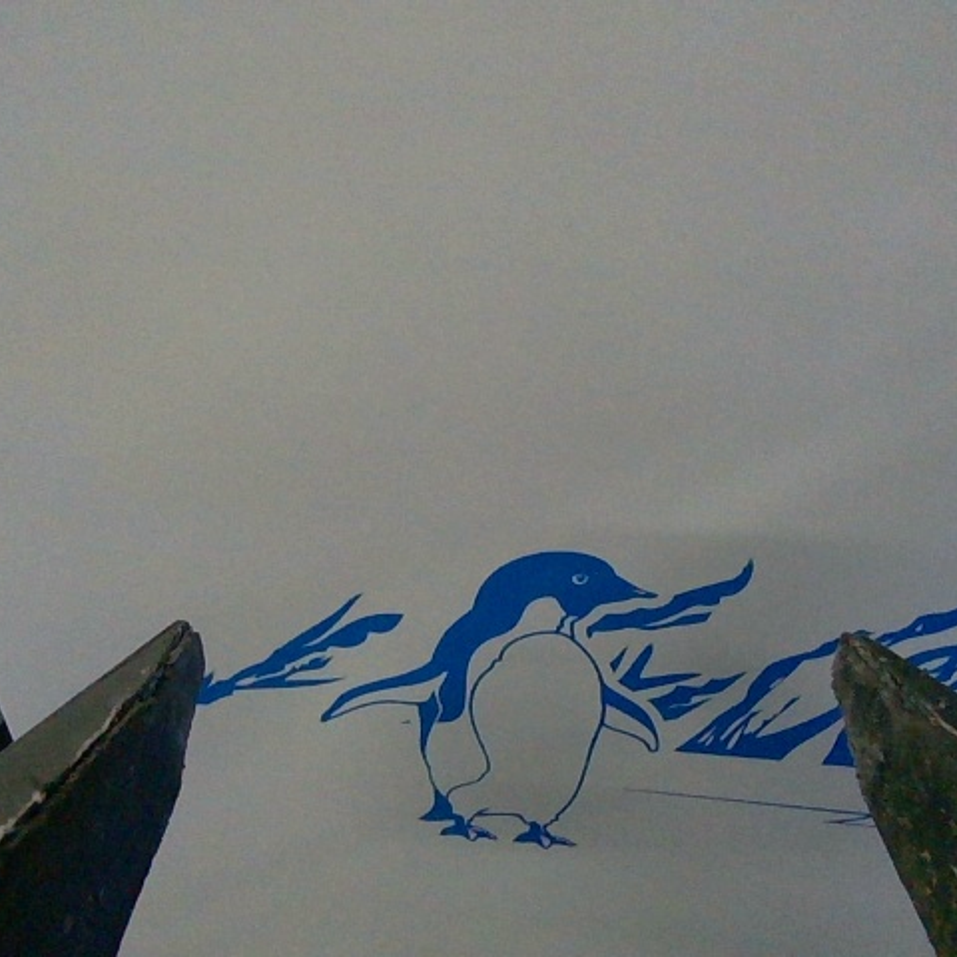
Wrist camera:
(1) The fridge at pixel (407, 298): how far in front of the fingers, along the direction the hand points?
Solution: 108 mm
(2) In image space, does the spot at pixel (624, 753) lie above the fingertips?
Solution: no
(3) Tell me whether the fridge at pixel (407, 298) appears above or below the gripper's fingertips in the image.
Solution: above
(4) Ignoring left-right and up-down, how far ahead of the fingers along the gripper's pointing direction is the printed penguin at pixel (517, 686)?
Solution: 101 mm
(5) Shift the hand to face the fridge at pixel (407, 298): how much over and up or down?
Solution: left by 18 mm, up by 14 mm
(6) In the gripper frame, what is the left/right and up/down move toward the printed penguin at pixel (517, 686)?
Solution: right by 13 mm, down by 103 mm
